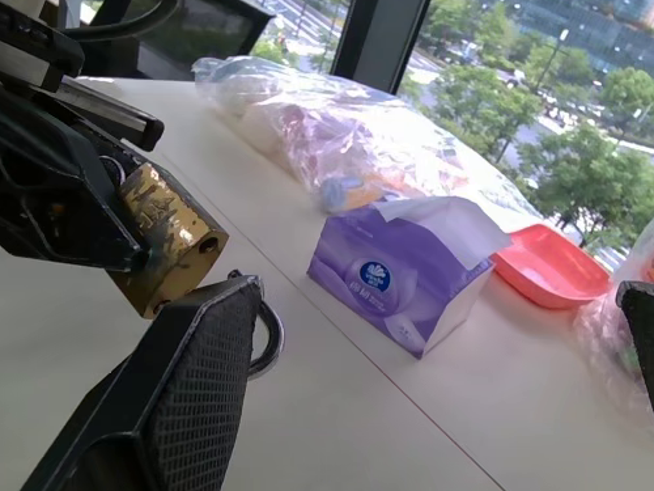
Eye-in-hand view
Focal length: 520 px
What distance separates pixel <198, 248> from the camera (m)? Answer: 0.11 m
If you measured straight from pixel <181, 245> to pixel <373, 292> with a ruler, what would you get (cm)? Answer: 26 cm
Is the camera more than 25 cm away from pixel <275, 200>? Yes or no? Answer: Yes
